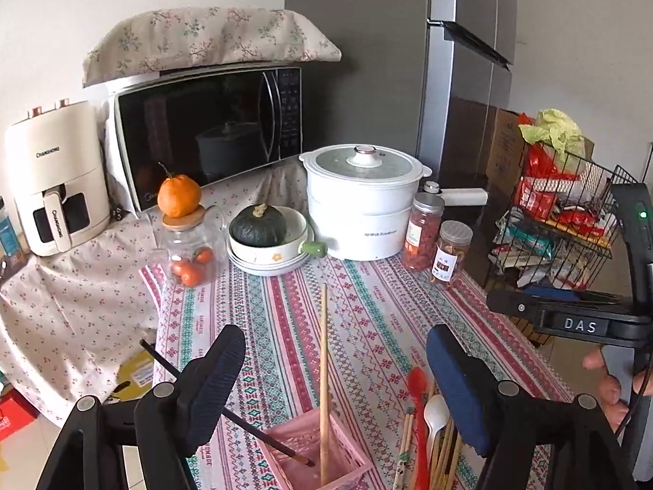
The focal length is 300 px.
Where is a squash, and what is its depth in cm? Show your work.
Pixel: (259, 224)
Opposite edges: (230, 225), (286, 225)
Size in pixels = 286 - 230 = 56 px
Physical size ≈ 10.8 cm
Depth = focal length * physical size / size in pixels = 300 * 10.8 / 56 = 57.9 cm
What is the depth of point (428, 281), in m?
0.570
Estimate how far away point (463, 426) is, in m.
0.078
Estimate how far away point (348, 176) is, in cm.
52.6
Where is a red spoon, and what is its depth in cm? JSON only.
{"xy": [417, 380], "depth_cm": 37.5}
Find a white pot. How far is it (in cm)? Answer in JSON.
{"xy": [361, 190], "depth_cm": 49.9}
